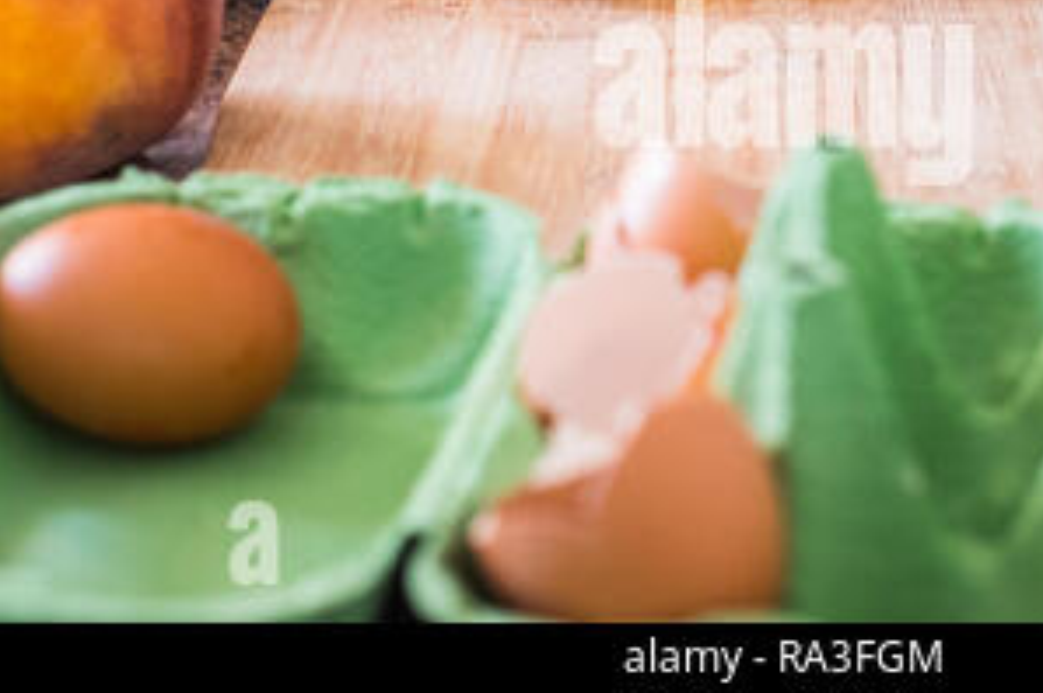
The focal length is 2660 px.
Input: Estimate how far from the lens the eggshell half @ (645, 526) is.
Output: It's roughly 487mm from the lens.
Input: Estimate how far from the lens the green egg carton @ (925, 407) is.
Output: It's roughly 533mm from the lens.
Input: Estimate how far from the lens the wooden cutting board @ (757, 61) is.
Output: It's roughly 737mm from the lens.
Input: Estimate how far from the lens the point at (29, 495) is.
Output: It's roughly 543mm from the lens.
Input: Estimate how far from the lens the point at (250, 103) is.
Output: It's roughly 712mm from the lens.
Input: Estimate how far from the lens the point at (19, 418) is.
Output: It's roughly 553mm from the lens.
